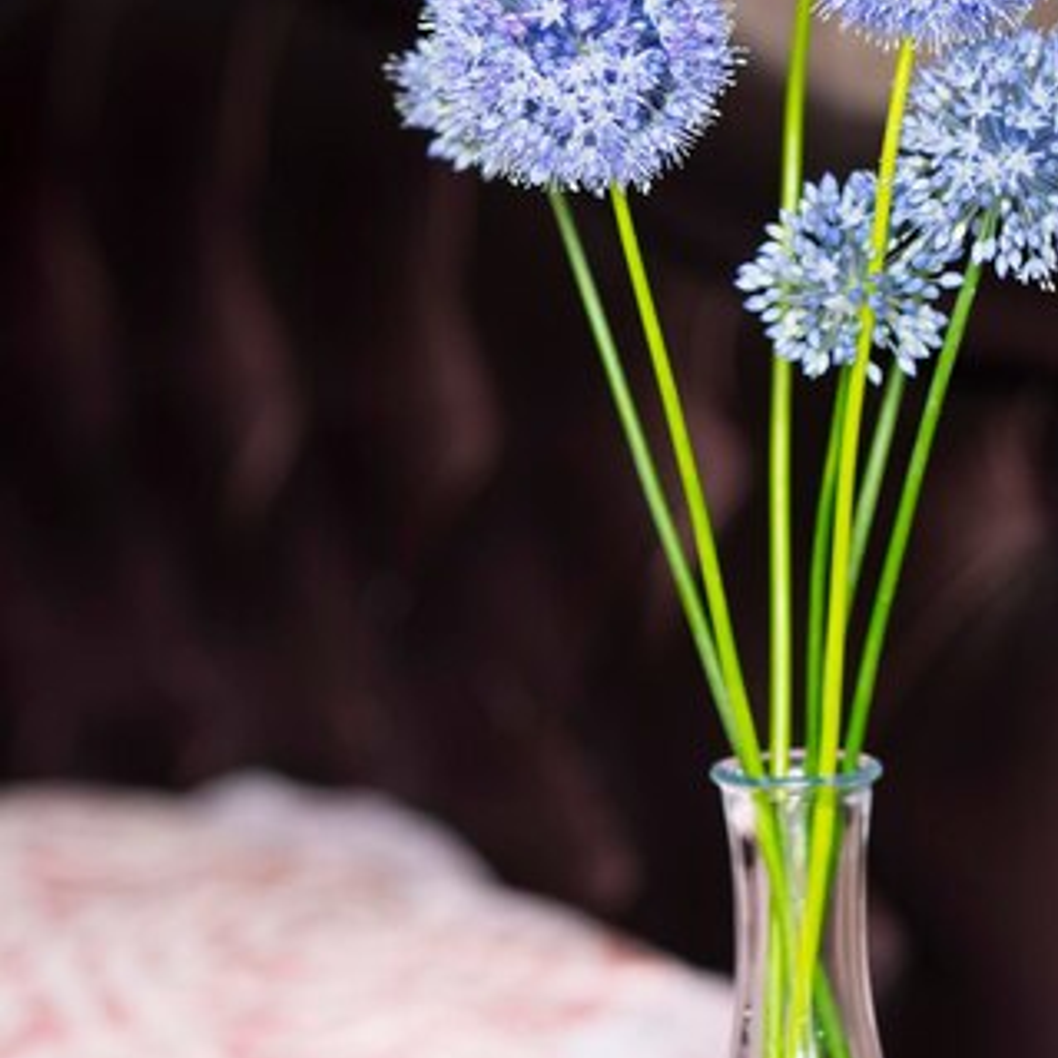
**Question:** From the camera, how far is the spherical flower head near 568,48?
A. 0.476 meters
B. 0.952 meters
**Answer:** B

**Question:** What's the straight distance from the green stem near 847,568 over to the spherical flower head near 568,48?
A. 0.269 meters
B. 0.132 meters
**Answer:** B

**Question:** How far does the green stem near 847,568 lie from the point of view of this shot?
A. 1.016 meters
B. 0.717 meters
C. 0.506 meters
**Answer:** A

